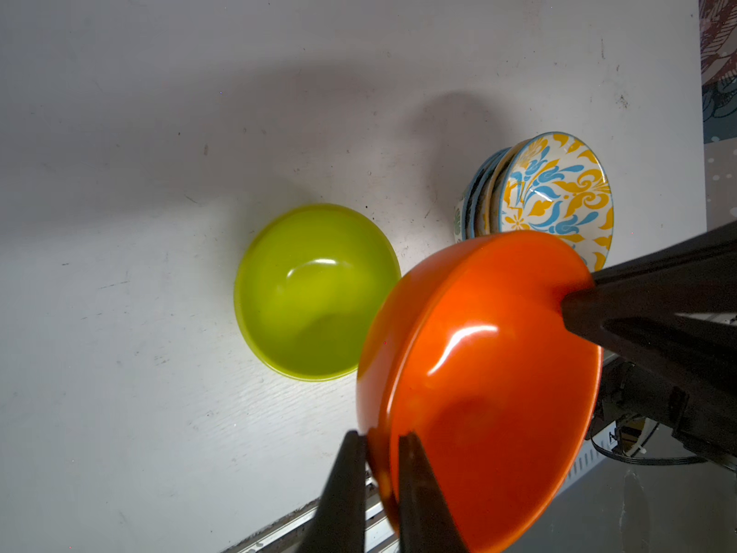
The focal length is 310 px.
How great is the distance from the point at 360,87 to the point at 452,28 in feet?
0.369

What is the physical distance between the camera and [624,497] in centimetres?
43.3

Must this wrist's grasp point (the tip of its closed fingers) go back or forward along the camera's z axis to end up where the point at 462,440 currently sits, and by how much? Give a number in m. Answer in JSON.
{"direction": "forward", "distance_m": 0.045}

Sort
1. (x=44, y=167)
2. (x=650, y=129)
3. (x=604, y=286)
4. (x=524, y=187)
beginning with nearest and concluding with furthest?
(x=604, y=286) → (x=44, y=167) → (x=524, y=187) → (x=650, y=129)

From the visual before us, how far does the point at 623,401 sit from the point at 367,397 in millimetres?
456

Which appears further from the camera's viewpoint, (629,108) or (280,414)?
(629,108)

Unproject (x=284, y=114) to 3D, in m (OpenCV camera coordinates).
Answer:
(-0.065, -0.118, 0.243)

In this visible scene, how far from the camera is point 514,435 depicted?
139 mm

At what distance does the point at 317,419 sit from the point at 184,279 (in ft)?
0.494

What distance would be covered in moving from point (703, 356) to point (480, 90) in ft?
0.964

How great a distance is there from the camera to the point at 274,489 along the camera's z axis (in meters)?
0.267

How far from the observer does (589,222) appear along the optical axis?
25.0cm

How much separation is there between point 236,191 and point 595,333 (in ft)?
0.773

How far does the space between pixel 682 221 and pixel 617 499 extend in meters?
0.392

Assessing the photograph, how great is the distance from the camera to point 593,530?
41.4 cm

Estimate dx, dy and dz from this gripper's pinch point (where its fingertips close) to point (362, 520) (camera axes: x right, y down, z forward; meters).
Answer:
(-0.006, 0.003, -0.026)

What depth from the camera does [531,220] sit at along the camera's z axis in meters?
0.270

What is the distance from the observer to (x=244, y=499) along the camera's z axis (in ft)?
0.853

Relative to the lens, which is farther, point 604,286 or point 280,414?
point 280,414

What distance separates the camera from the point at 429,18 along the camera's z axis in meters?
0.275

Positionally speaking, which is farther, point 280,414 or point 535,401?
point 280,414

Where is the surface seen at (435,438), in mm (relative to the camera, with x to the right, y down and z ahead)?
(30, 68, 140)

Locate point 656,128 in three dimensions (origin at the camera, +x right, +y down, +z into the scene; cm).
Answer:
(39.3, -18.9, 39.6)

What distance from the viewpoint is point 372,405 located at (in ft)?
0.279

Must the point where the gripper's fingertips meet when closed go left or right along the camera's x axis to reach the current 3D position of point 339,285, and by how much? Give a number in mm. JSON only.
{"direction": "left", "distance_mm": 29}

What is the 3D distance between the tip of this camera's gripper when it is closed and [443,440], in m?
0.057

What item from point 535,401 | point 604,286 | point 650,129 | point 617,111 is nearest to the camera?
point 604,286
